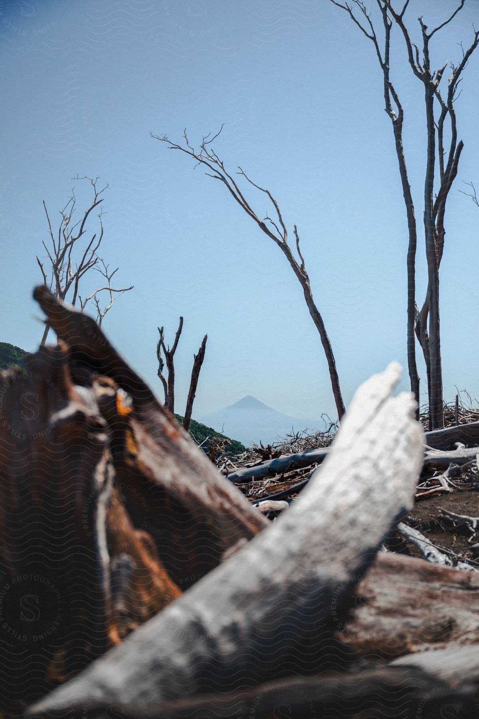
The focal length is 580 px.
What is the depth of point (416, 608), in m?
1.150
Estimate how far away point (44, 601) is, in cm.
117.7
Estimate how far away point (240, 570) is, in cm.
110.5
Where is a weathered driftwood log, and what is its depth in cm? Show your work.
Pixel: (154, 457)
Edges: (42, 287), (219, 561)
Apparent size = √((219 − 42)² + (561 − 287)²) = 326 px
True size ≈ 70.0 cm
Distance from the camera = focal length × true size / apparent size = 580 × 70.0 / 326 = 124.5 cm
